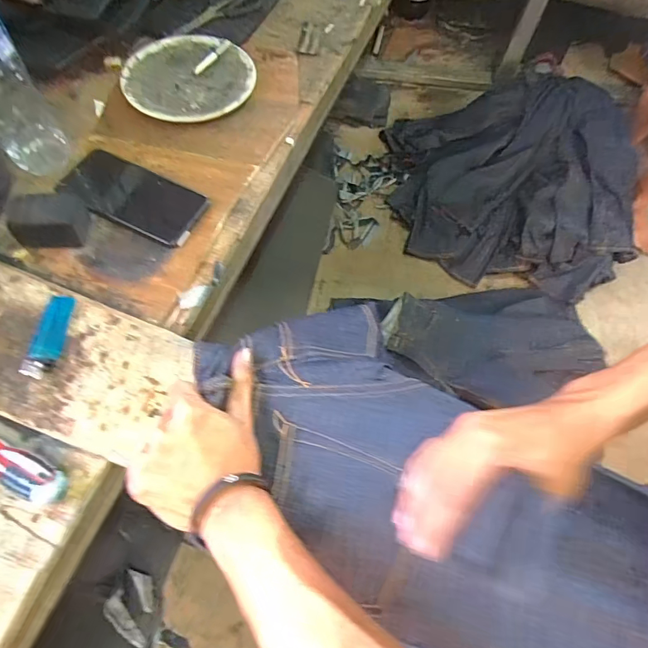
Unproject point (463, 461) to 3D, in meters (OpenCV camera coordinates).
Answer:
(0.097, 0.096, 0.304)

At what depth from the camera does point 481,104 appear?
172.2 cm

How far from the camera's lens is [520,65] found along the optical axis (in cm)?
181.5

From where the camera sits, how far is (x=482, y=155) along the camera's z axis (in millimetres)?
1609

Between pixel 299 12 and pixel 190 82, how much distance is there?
0.251 metres

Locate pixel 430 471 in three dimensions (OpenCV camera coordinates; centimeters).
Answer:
(7.9, 10.9, 32.2)

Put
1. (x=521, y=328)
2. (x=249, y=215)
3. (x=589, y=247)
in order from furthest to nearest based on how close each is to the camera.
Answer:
(x=589, y=247) → (x=521, y=328) → (x=249, y=215)

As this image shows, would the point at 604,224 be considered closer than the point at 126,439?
No

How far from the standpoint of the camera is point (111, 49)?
0.635 m

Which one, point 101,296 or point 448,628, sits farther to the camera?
point 101,296

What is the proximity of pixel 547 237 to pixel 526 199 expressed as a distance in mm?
159

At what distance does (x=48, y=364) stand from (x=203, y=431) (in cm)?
18.7

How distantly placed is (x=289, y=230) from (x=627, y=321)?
1.208m

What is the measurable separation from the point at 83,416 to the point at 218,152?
1.153 feet

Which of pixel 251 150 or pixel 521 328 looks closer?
pixel 251 150

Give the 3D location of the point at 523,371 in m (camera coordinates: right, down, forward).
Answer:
(0.576, 0.137, 1.262)

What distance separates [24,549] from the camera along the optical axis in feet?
1.172

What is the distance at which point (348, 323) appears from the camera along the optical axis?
0.495 metres

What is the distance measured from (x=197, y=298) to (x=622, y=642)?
47.2 cm

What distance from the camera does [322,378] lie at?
0.406 m

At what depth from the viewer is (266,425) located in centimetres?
38.7

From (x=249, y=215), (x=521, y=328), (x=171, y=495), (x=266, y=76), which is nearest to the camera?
(x=171, y=495)

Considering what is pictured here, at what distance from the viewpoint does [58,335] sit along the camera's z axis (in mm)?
418
